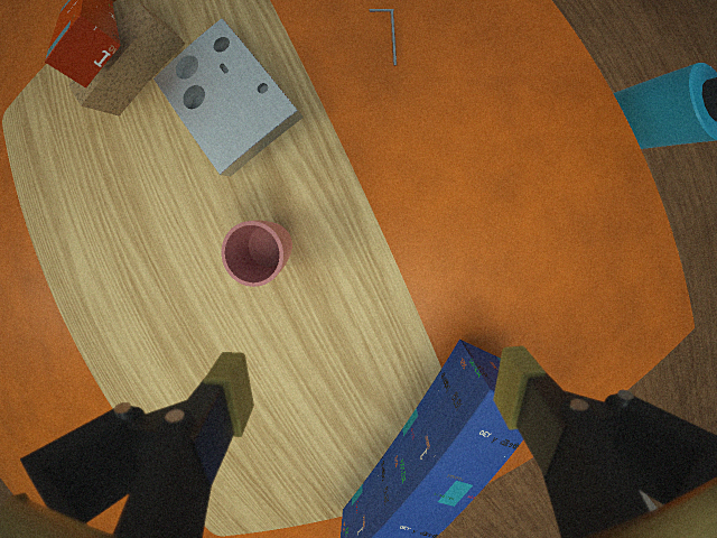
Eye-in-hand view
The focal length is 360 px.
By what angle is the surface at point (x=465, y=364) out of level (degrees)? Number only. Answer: 90
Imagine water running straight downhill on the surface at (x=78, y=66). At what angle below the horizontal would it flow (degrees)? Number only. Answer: 61
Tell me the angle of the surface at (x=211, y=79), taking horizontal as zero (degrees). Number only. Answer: 0
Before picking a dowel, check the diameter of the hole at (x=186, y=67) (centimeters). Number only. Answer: 2.2
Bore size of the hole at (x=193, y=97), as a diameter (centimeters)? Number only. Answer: 2.1
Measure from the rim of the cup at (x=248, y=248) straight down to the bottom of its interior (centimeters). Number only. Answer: 4.3
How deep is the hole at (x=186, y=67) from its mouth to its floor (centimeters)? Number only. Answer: 1.2
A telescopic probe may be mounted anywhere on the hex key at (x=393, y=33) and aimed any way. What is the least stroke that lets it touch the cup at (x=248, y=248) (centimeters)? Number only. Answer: 16.0
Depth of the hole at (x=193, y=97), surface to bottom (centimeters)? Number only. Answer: 1.8
